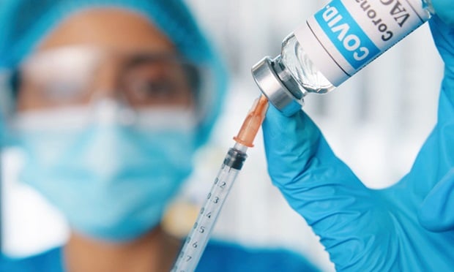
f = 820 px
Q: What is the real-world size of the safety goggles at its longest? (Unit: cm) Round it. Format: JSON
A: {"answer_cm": 15}
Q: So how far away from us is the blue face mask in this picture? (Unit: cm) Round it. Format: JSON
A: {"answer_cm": 67}
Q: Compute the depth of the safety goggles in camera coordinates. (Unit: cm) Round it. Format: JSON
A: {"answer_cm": 67}
